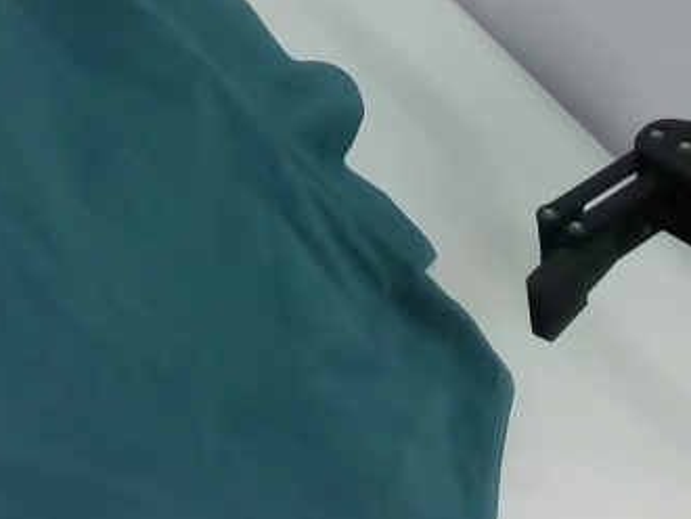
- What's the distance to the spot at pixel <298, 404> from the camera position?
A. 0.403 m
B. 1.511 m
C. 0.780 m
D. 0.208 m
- A
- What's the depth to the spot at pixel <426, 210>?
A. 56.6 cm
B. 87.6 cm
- A
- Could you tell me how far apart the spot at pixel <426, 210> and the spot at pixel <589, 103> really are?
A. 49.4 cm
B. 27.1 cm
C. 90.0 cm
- B
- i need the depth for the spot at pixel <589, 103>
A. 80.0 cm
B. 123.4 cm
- A
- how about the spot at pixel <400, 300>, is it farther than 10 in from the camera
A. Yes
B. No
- A
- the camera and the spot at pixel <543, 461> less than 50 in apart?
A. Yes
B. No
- A
